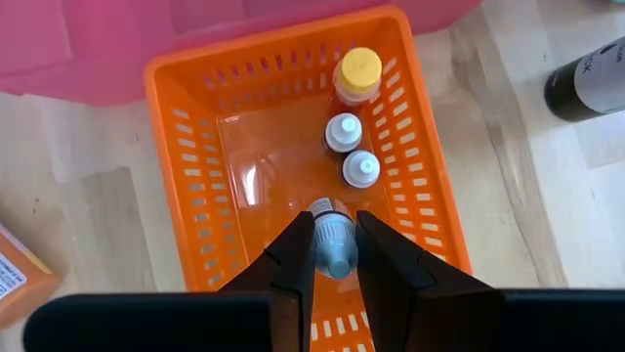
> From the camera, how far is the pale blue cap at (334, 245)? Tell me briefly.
93 millimeters or so.
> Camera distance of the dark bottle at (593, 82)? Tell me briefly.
Somewhere near 159 millimeters.
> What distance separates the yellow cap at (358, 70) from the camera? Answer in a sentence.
Its depth is about 122 millimeters.
